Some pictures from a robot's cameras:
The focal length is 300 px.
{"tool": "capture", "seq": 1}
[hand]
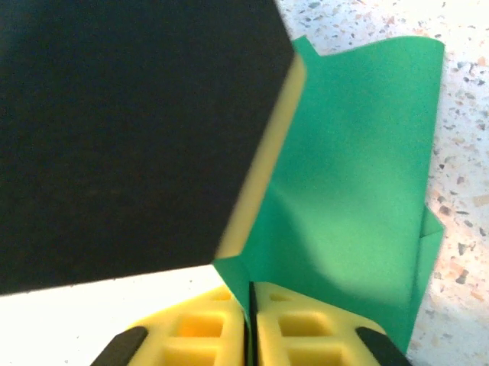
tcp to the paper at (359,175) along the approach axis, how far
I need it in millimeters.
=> 27 millimetres
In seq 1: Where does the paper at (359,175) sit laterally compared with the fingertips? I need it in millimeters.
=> 38 millimetres to the right
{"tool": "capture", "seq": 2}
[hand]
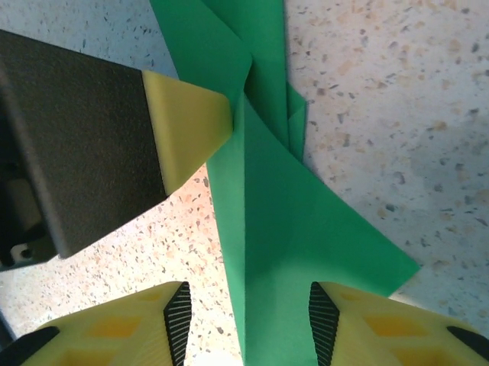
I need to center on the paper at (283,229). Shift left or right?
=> right
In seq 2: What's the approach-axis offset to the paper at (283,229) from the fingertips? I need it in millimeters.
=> 32 millimetres
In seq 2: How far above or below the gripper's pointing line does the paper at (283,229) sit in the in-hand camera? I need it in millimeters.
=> 3 millimetres up
